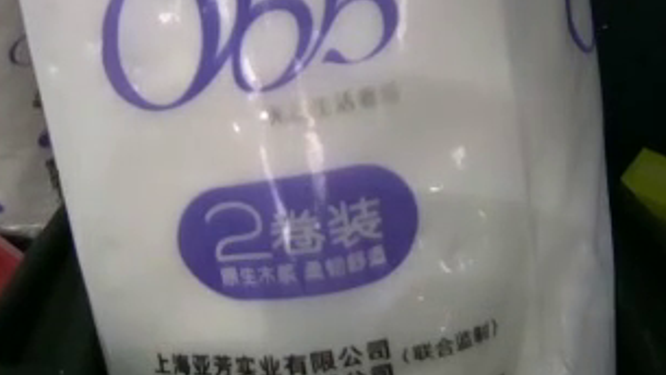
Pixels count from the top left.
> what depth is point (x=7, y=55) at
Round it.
25 centimetres
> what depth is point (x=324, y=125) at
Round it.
7 centimetres
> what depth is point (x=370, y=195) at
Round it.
7 centimetres
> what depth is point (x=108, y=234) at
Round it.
7 centimetres
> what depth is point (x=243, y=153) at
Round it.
7 centimetres
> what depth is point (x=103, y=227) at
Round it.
7 centimetres
